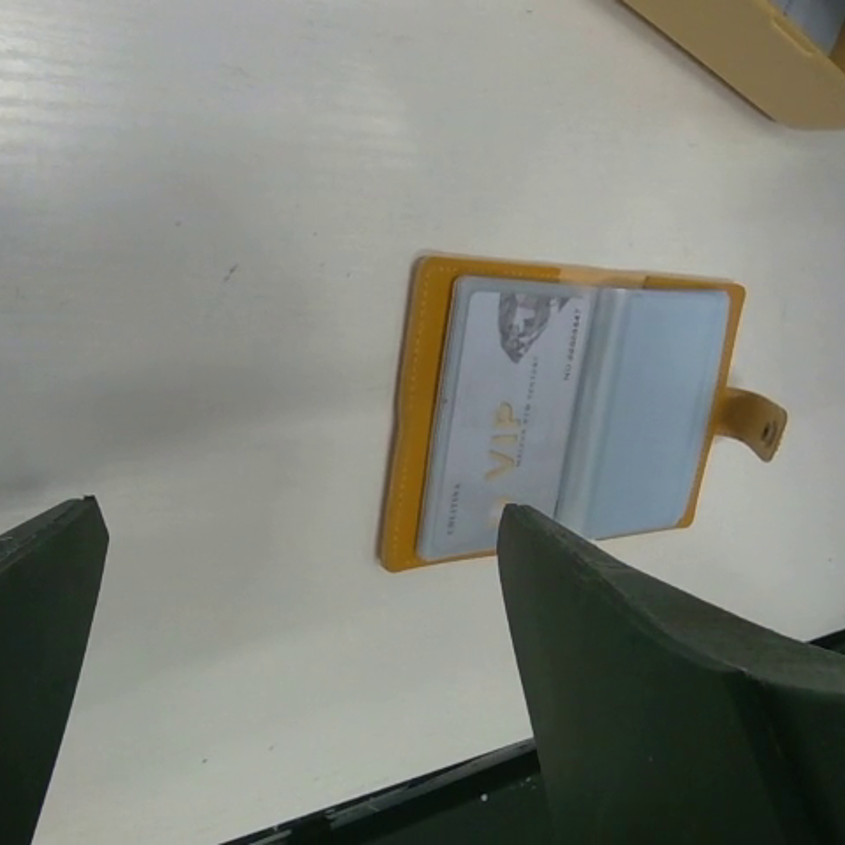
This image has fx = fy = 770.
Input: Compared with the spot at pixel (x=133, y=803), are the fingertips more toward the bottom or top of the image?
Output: top
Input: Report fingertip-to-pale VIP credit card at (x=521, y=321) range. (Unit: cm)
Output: 13.1 centimetres
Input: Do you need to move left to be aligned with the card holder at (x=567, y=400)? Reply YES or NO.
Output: NO
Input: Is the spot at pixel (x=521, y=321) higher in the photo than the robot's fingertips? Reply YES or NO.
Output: YES
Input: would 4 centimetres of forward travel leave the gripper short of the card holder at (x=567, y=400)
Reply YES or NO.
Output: YES
